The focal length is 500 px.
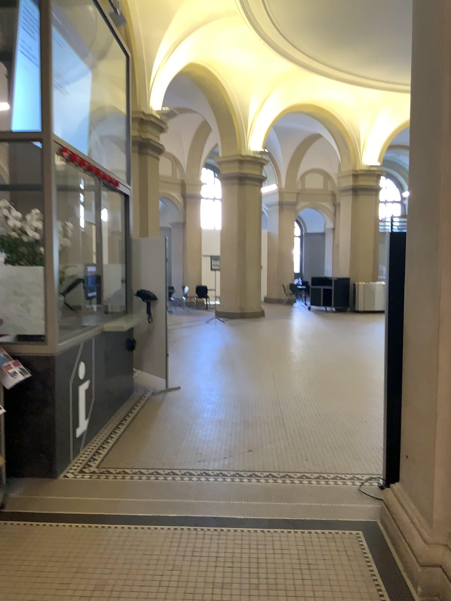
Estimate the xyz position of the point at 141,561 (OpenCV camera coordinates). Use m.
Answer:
(-0.44, 1.40, 2.61)

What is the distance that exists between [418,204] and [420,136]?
351 mm

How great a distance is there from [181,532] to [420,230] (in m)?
2.17

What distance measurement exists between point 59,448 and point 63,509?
598 mm

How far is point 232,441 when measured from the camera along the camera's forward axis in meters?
4.34

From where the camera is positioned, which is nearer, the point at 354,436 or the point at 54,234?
the point at 54,234

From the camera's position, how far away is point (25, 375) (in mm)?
3527

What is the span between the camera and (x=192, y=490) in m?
3.43

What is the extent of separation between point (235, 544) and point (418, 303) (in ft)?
5.48

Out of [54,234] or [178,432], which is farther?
[178,432]

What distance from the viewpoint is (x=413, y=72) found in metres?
2.59

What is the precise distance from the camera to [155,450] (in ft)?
13.5

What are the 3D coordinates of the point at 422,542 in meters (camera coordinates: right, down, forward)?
(0.96, 1.21, 2.43)

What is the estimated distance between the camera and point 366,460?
395cm

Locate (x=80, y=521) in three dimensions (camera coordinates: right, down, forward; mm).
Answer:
(-875, 1375, 3021)

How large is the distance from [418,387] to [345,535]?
0.97m

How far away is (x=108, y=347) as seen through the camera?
16.0ft

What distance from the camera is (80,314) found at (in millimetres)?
4598

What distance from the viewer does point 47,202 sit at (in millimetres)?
3557

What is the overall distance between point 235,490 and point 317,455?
916mm
